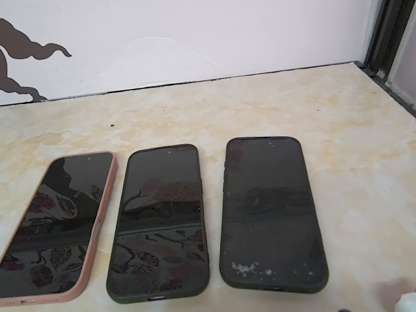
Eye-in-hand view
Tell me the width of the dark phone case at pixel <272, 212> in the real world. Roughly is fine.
approximately 7 cm

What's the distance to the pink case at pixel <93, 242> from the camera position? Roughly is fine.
approximately 22 cm

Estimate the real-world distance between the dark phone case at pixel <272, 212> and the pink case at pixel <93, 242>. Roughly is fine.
approximately 15 cm

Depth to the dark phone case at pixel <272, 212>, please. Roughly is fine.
approximately 22 cm

